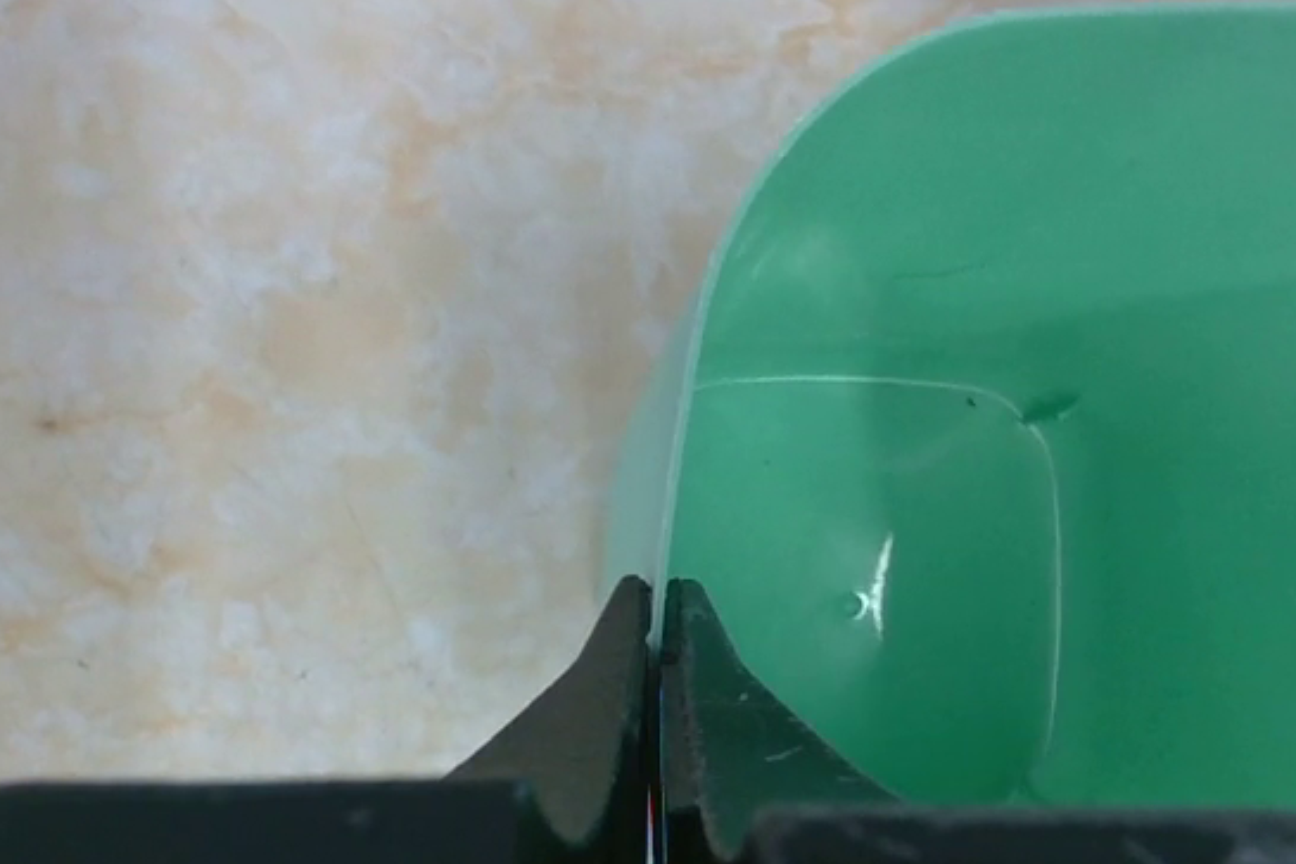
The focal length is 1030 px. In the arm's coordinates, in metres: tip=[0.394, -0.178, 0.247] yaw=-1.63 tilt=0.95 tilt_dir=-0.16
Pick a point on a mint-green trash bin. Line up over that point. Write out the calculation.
Mint-green trash bin: pixel (1138, 461)
Going straight down, the gripper lands at: (574, 568)
Offset right in the image ~ 0.137 m
Offset up in the image ~ 0.031 m
Image right, in the arm's axes = (cos(yaw), sin(yaw)) = (cos(-1.63), sin(-1.63)) = (-0.059, -0.998)
Image up, in the arm's axes = (-sin(yaw), cos(yaw)) = (0.998, -0.059)
Move = offset right * image right + offset up * image up = 0.137 * (-0.059, -0.998) + 0.031 * (0.998, -0.059) = (0.023, -0.139) m
Target = tip + move = (0.394, -0.178) + (0.023, -0.139) = (0.417, -0.317) m
Length of the move = sqrt(0.023**2 + (-0.139)**2) = 0.141 m
Lined up to begin with (within 0.02 m)? 0.141 >= 0.02, so no
